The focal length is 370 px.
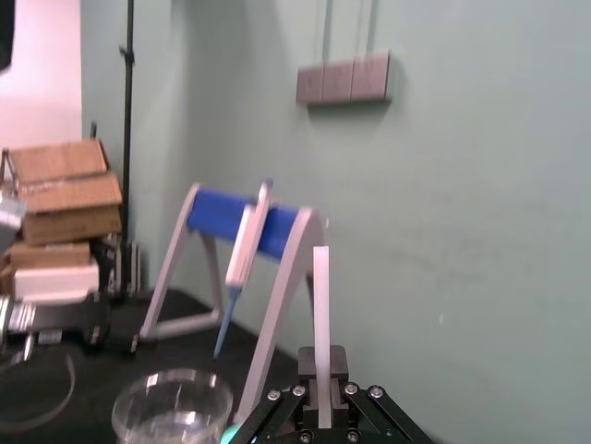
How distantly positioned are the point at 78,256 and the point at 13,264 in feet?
0.81

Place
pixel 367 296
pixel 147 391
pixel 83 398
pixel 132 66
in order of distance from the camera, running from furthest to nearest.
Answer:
pixel 132 66 > pixel 367 296 > pixel 83 398 > pixel 147 391

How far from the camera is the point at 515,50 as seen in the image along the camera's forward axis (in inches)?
23.69

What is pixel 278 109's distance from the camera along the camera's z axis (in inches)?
39.38

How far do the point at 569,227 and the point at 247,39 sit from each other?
955mm

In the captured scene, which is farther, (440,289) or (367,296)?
(367,296)

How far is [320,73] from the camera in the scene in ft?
2.77

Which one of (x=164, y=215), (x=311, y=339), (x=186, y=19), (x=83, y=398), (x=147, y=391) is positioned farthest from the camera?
(x=164, y=215)

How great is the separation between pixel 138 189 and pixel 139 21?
2.393 feet

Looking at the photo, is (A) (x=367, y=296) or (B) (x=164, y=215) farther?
(B) (x=164, y=215)

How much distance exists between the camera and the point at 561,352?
1.894ft

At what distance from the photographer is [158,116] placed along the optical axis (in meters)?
1.50

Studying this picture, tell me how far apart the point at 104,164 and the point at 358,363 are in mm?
1491

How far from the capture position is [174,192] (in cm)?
143.1

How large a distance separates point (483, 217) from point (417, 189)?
0.450 feet

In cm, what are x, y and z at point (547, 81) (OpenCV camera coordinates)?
(39.5, -23.3, 57.5)

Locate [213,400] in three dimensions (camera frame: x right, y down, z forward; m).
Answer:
(-0.079, 0.159, 0.333)

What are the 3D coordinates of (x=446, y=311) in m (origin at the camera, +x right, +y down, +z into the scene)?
(0.286, 0.162, 0.704)

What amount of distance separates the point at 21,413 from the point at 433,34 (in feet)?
2.88

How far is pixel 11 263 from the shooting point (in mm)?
1542

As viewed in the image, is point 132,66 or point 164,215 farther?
point 164,215

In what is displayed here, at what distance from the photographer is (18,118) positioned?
207.6 centimetres

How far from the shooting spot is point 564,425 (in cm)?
58.1
